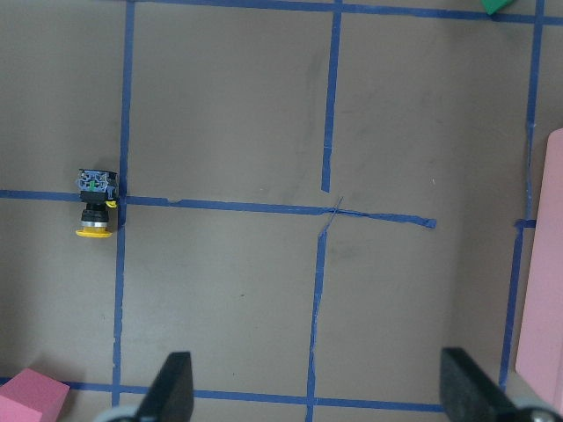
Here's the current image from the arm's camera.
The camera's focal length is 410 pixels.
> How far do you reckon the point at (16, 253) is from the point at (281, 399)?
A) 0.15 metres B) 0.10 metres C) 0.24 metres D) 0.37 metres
D
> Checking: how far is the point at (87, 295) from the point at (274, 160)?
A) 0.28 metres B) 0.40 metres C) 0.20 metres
A
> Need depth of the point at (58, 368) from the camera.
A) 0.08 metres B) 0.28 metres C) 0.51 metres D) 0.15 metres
C
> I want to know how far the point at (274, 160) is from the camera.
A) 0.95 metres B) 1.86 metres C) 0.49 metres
C
